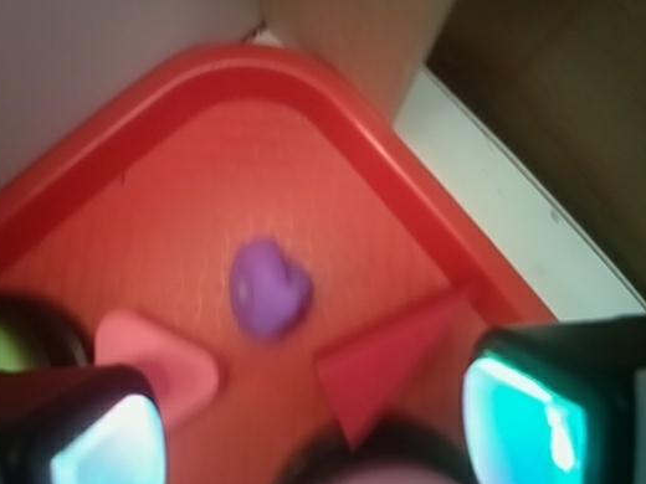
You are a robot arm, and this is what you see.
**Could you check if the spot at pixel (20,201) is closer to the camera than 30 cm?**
Yes

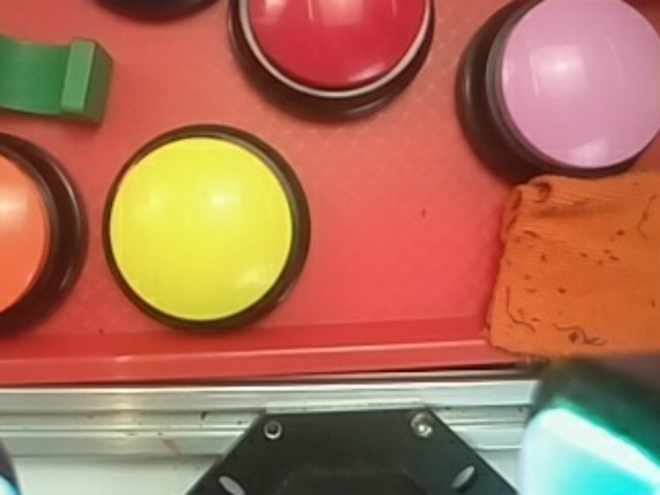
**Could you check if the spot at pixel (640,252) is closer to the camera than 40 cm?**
Yes

